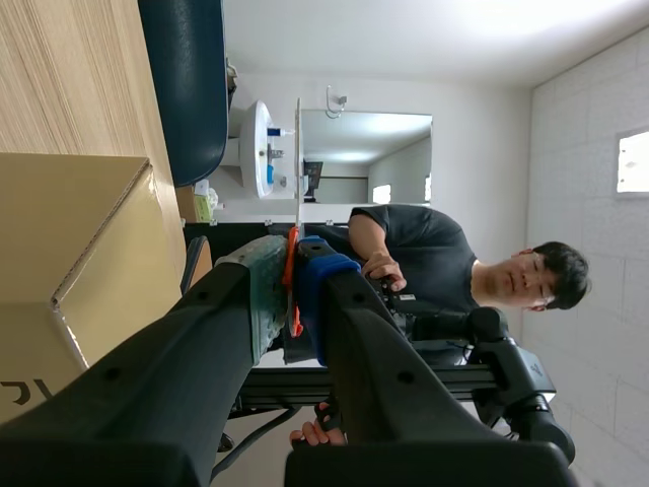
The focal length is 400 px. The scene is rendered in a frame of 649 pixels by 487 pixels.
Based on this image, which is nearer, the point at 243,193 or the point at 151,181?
the point at 151,181

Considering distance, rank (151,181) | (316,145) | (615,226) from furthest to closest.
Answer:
(316,145)
(615,226)
(151,181)

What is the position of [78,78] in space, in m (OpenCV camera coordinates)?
(-0.200, -0.129, 0.310)

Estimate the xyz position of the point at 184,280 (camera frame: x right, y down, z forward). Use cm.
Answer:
(-23.4, 6.3, 63.2)

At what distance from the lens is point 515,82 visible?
99.42 inches

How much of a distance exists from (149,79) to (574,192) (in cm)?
238.7

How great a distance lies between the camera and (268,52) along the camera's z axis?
2.246 meters

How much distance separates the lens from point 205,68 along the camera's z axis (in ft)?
1.763

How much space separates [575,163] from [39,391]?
261.1 centimetres

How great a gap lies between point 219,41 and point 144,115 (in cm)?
16.9

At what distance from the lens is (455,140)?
2.612 meters

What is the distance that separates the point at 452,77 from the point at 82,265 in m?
2.705

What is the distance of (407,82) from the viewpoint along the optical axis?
2.563 m

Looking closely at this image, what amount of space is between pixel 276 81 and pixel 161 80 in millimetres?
2200

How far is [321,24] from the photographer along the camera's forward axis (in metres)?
1.928

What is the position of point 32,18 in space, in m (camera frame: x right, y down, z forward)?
(-0.194, -0.145, 0.255)

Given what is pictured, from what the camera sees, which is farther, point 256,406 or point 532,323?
point 532,323

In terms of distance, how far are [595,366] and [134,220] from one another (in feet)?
8.236

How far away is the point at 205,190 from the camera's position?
2089mm

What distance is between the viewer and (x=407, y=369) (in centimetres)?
6.6

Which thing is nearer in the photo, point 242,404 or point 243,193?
point 242,404

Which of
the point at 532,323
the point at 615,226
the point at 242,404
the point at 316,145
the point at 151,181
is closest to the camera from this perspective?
the point at 151,181

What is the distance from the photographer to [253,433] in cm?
81.8
